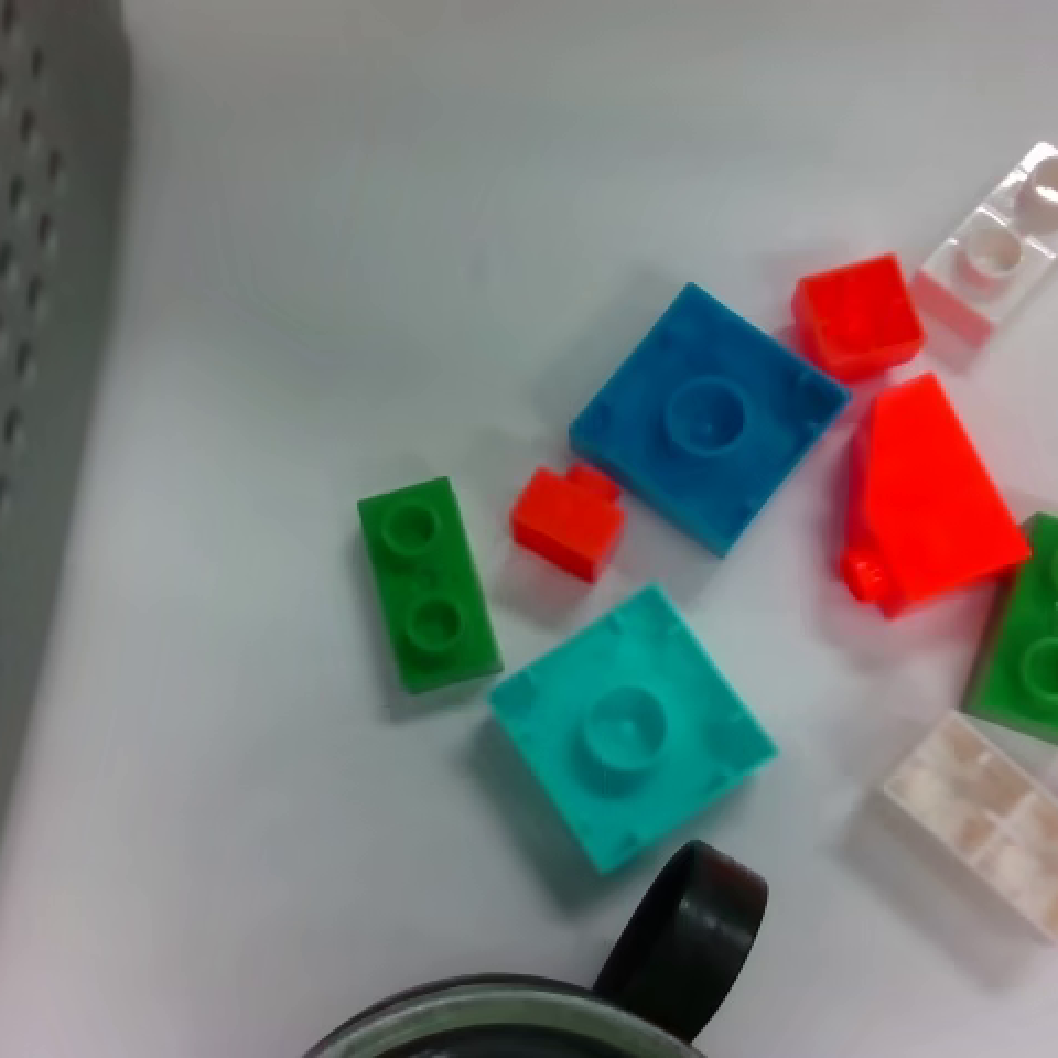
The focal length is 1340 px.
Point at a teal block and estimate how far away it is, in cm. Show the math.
Pixel: (624, 721)
Edge pixels: (572, 638), (691, 816)
Size in the image = √((691 - 572)² + (816 - 638)²) = 214 px
Actual size ≈ 3.1 cm
Distance = focal length · actual size / size in the image = 1340 · 3.1 / 214 = 19.4 cm
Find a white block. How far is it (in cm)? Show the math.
Pixel: (1001, 252)
Edge pixels: (975, 209), (1046, 272)
Size in the image = √((1046 - 975)² + (272 - 209)²) = 95 px
Actual size ≈ 1.5 cm
Distance = focal length · actual size / size in the image = 1340 · 1.5 / 95 = 21.2 cm
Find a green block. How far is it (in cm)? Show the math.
Pixel: (413, 534)
Edge pixels: (401, 491), (454, 682)
Size in the image = √((454 - 401)² + (682 - 491)²) = 198 px
Actual size ≈ 3.1 cm
Distance = focal length · actual size / size in the image = 1340 · 3.1 / 198 = 21.0 cm
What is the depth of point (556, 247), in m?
0.230
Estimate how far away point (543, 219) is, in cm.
23.1
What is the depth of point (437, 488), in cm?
21.2
